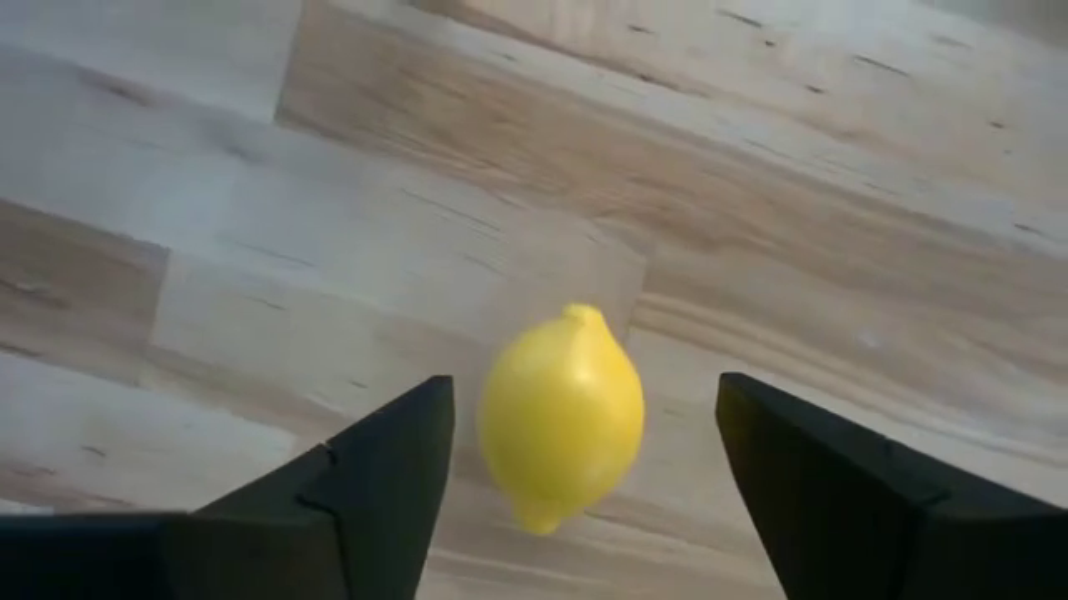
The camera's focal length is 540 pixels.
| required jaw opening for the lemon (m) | 0.046 |
